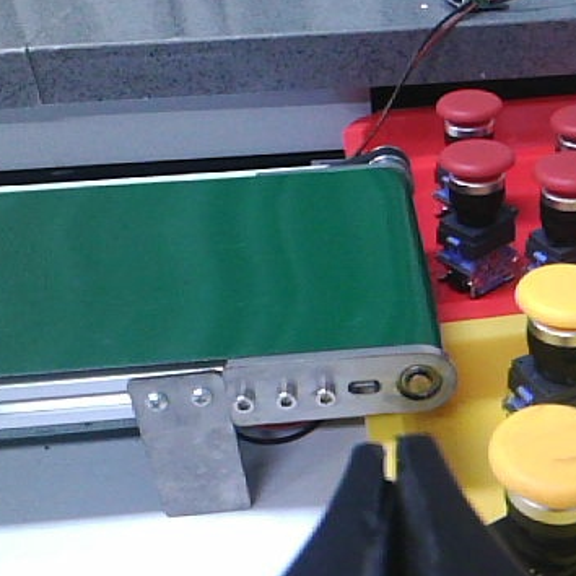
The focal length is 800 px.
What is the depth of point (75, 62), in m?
0.52
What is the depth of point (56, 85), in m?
0.53
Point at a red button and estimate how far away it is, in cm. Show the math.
Position in the image: (469, 160)
Endpoints: (438, 161), (513, 161)
Size in the image = 513 - 438 = 75 px
Real size: about 3.7 cm
Depth = focal length * real size / size in the image = 800 * 3.7 / 75 = 39.5 cm
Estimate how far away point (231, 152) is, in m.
0.58
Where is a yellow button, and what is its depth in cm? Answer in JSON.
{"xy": [557, 456], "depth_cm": 22.5}
